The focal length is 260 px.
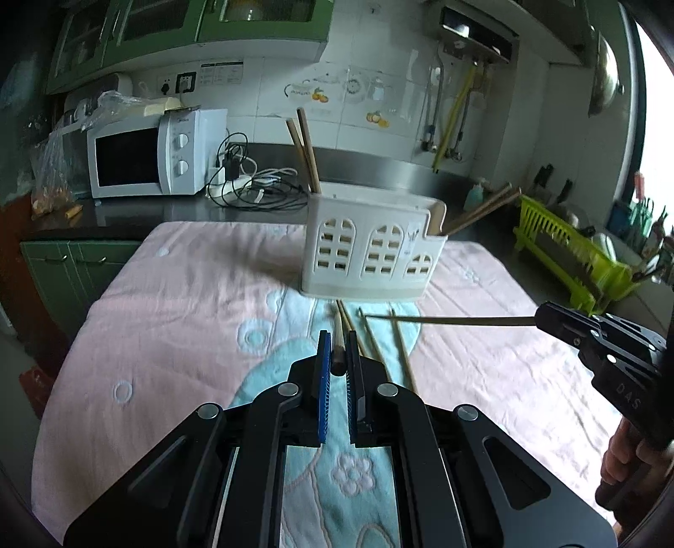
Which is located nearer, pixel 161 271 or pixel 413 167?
pixel 161 271

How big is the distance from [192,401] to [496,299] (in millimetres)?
498

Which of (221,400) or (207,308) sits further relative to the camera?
(207,308)

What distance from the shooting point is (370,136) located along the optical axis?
37.43 inches

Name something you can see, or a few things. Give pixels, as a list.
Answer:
- long brown wooden chopstick (338, 356)

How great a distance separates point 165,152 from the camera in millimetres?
520

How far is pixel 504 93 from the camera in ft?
2.48

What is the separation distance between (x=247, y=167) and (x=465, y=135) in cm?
93.3

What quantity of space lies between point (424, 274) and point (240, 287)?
264mm

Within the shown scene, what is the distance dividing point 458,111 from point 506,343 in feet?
3.31

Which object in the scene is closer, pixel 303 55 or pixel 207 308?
pixel 207 308

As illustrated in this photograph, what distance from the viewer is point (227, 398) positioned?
0.683ft

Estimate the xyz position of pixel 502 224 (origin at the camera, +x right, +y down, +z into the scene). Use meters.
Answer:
(0.666, -0.197, 0.901)

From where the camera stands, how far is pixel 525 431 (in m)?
0.20

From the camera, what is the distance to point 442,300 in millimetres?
400

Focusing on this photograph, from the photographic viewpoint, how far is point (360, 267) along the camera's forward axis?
338 mm

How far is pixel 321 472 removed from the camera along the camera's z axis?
169 millimetres

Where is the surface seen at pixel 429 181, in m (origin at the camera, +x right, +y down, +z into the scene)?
(0.406, -0.409, 1.072)
